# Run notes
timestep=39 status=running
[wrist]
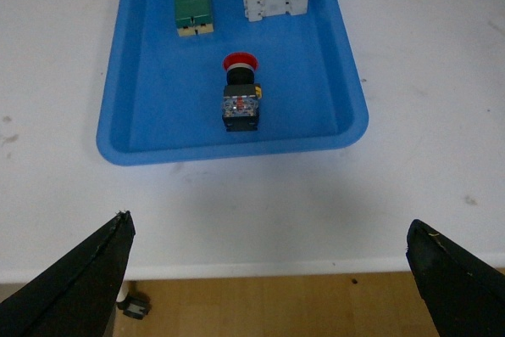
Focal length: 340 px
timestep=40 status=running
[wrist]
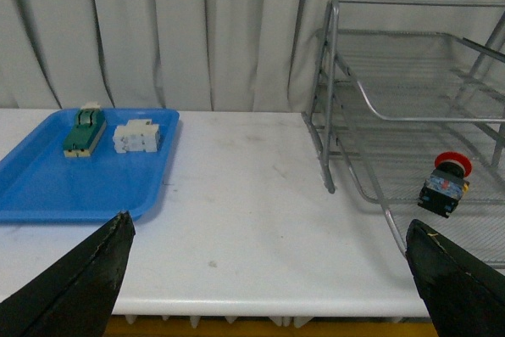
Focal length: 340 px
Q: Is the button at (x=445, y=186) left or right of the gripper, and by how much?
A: Right by 21.6 centimeters
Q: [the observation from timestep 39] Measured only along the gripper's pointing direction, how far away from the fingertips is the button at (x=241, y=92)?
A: 24.1 centimeters
